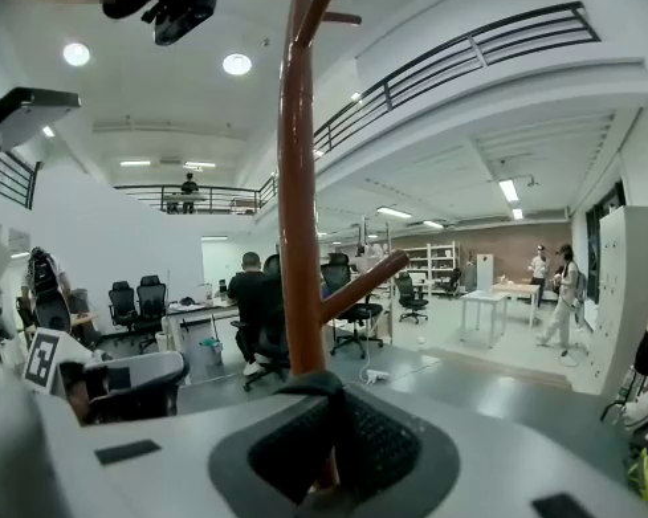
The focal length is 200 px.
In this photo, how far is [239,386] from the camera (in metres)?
1.698

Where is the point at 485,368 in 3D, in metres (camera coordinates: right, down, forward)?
(1.966, 1.286, 1.764)

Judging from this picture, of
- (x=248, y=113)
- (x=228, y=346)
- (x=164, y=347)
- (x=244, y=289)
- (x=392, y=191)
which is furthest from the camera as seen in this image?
(x=248, y=113)

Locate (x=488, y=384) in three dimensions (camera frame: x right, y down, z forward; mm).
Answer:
(1488, 1099, 1251)

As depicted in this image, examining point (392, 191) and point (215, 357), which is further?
point (392, 191)

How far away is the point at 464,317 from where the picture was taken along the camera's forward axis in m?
2.755

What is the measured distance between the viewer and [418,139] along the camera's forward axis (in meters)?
1.940

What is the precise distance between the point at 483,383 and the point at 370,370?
1.092 m

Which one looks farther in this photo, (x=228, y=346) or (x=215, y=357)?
(x=228, y=346)

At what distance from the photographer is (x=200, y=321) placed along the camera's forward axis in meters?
4.139

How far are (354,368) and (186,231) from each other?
14.851ft

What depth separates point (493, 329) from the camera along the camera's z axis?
2304 millimetres

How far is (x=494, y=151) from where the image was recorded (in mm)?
2154

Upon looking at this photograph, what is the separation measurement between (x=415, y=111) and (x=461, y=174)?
1797 mm

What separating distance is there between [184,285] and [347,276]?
3.700m

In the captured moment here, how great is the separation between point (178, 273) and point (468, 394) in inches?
208.03

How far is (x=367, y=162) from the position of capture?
2545mm

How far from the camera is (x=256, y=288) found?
166.1cm

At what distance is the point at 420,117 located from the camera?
187.2 cm

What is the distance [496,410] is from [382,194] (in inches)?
150.71

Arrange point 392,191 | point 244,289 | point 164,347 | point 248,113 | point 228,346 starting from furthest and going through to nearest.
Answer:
point 248,113 > point 392,191 > point 228,346 > point 164,347 > point 244,289

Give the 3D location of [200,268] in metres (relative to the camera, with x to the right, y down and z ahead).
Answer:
(-2.829, 0.153, 4.252)

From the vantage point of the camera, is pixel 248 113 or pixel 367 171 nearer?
pixel 367 171
